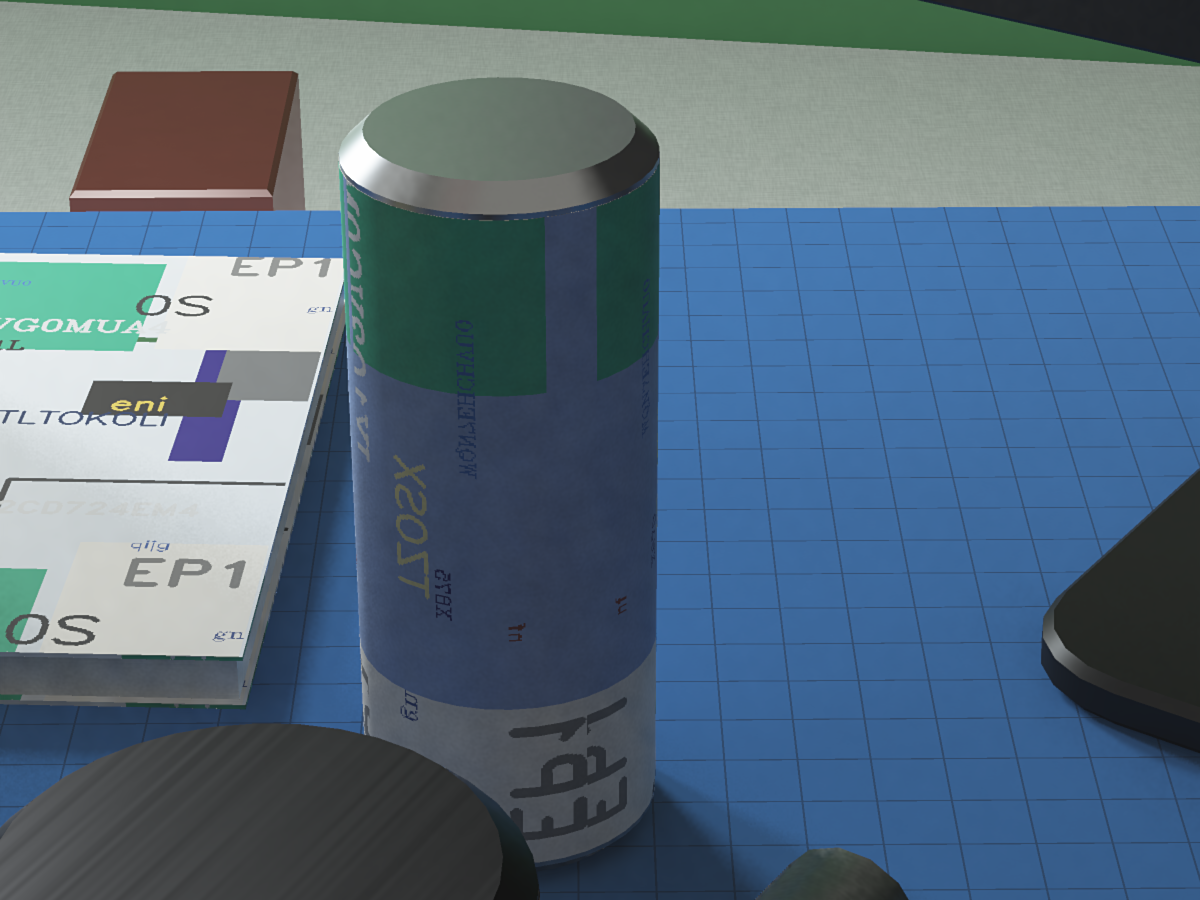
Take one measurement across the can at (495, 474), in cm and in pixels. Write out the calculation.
True size: about 5.2 cm
Opposite edges: (352, 474), (657, 474)
Apparent size = 657 - 352 = 305 px
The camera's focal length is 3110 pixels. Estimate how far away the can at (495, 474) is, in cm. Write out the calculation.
Depth = focal length * true size / apparent size = 3110 * 5.2 / 305 = 53.0 cm
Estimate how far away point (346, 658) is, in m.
0.62
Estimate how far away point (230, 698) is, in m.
0.60
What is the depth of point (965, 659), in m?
0.62
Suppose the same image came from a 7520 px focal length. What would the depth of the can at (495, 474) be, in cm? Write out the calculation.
Depth = focal length * true size / apparent size = 7520 * 5.2 / 305 = 128.2 cm
